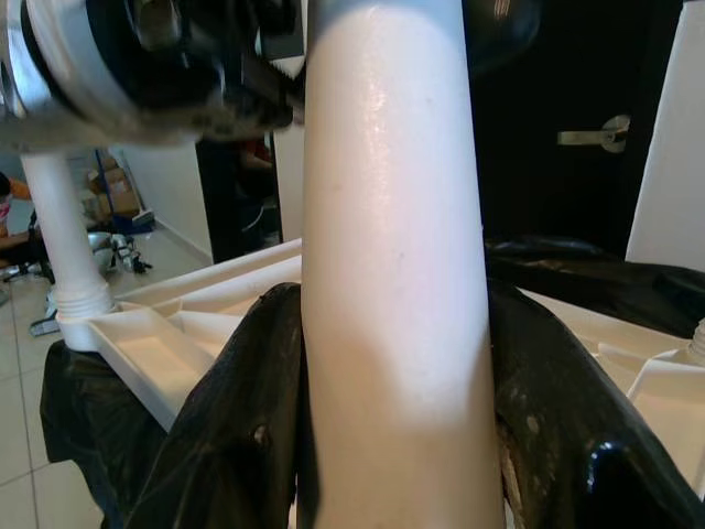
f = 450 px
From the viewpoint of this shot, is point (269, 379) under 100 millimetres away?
Yes.
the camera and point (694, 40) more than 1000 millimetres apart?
No.
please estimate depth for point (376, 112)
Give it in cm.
Roughly 7.3 centimetres.
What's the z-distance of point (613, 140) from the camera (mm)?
Roughly 740 millimetres.
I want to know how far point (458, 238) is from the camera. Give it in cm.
Roughly 7.3 centimetres.
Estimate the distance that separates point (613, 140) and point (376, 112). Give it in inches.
Roughly 32.1 inches.
